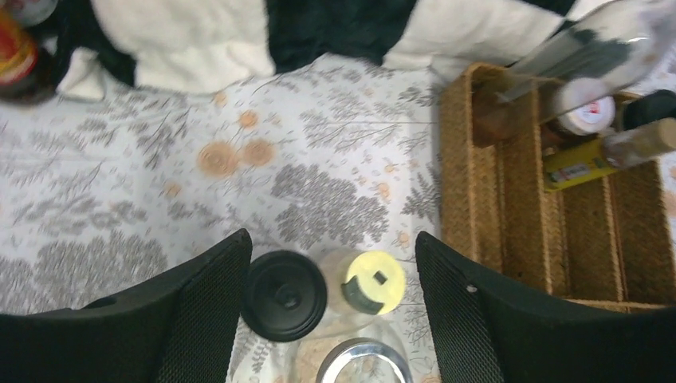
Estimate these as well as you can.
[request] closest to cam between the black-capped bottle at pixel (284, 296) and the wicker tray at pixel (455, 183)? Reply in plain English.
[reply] Of the black-capped bottle at pixel (284, 296) and the wicker tray at pixel (455, 183), the one in front from the camera's view is the black-capped bottle.
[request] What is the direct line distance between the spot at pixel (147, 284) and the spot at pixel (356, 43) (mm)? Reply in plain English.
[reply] Between the spot at pixel (147, 284) and the spot at pixel (356, 43), the distance is 342 millimeters.
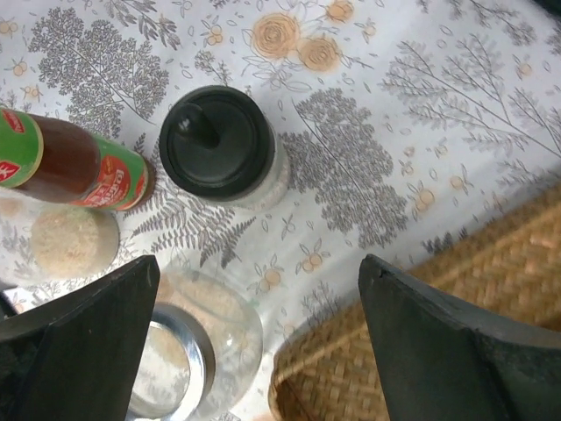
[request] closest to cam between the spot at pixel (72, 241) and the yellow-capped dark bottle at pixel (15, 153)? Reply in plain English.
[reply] Of the spot at pixel (72, 241) and the yellow-capped dark bottle at pixel (15, 153), the one in front from the camera's view is the yellow-capped dark bottle at pixel (15, 153).
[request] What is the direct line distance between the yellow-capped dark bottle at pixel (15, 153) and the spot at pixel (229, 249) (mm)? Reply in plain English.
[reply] Between the yellow-capped dark bottle at pixel (15, 153) and the spot at pixel (229, 249), the distance is 167 millimeters.
